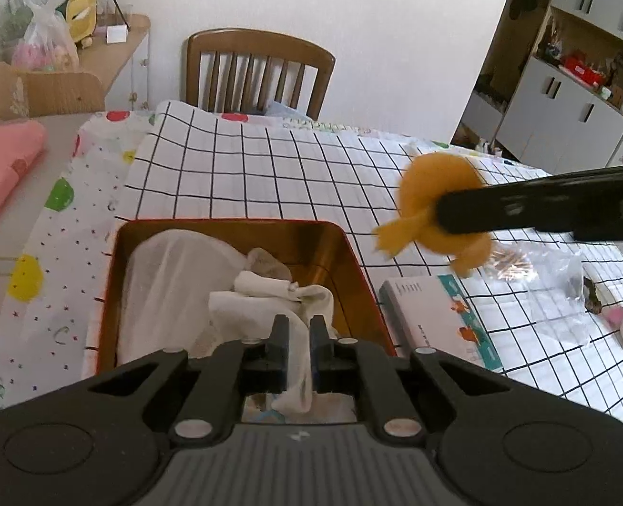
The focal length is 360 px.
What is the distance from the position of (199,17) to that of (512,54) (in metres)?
2.722

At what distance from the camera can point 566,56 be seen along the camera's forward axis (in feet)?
6.028

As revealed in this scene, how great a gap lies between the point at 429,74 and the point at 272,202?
45.65 inches

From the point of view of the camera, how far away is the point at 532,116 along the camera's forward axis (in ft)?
7.002

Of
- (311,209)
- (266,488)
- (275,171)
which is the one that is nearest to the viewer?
(266,488)

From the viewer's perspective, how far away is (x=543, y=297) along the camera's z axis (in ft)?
1.287

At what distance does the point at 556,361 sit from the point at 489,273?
13.9 centimetres

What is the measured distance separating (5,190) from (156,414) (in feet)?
1.317

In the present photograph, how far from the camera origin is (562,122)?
1892 millimetres

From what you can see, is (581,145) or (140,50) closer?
(140,50)

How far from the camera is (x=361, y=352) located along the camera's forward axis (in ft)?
0.317

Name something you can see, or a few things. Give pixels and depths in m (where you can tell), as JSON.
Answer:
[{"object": "red tin box", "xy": [348, 256], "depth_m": 0.281}, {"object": "white mesh cloth", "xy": [169, 282]}, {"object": "book", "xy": [439, 322], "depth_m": 0.299}, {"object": "wooden chair", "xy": [261, 42], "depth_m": 0.918}, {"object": "toy", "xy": [437, 182], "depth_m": 0.147}, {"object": "white sock", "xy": [302, 364]}]

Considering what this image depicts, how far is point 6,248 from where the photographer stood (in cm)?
25.8

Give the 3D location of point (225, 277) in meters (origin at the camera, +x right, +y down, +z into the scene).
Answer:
(-0.056, 0.016, 0.229)

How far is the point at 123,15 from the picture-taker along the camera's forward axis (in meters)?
0.745

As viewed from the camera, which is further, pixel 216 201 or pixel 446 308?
pixel 216 201

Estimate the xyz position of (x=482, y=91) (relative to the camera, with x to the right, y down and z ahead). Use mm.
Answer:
(1498, -1378, 2618)

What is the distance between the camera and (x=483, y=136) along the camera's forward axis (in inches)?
105.39
